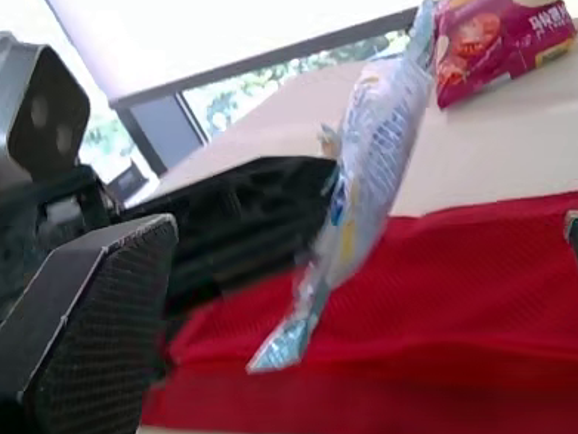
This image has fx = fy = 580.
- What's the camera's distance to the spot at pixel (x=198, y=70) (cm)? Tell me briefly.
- The spot at pixel (x=198, y=70) sits 125.6 cm from the camera.
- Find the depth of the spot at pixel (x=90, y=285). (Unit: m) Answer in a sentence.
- The estimated depth of the spot at pixel (x=90, y=285) from the camera is 0.072 m.
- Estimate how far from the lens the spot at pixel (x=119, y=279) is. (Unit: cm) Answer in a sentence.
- The spot at pixel (x=119, y=279) appears at a camera distance of 8.0 cm.
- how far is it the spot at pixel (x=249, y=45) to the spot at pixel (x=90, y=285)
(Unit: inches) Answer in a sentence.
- The direct distance between the spot at pixel (x=249, y=45) and the spot at pixel (x=90, y=285) works out to 43.4 in.
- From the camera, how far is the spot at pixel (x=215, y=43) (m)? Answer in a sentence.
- From the viewpoint of this photo, the spot at pixel (x=215, y=43) is 1.180 m away.
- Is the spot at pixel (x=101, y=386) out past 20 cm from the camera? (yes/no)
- No.
